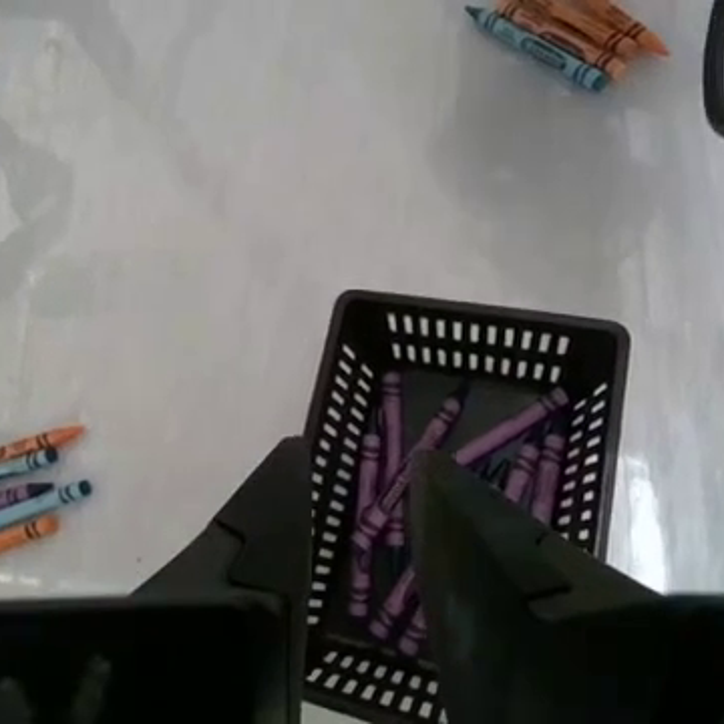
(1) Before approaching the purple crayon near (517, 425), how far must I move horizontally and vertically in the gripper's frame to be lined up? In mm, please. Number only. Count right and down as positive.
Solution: [82, 67]
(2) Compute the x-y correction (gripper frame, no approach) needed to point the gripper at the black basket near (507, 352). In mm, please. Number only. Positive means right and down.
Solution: [75, 36]
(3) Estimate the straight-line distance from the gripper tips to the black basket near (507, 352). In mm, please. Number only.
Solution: 179
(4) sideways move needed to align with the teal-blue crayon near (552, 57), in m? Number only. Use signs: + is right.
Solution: 0.12
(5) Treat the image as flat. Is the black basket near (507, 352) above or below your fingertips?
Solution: above
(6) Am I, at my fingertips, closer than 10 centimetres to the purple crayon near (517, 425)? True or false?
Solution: false
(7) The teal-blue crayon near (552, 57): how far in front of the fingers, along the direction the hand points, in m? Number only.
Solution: 0.28
